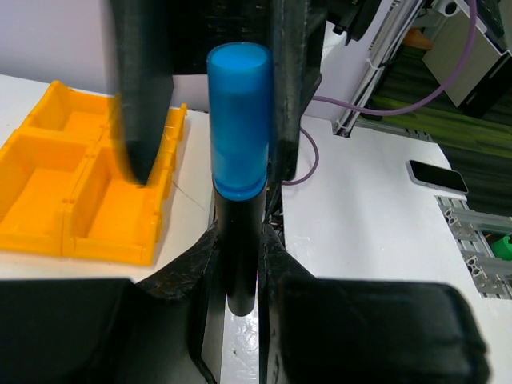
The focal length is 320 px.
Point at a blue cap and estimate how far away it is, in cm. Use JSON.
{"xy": [241, 82], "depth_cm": 6.9}
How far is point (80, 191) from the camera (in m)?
0.435
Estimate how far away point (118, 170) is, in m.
0.536
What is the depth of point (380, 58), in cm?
64.6
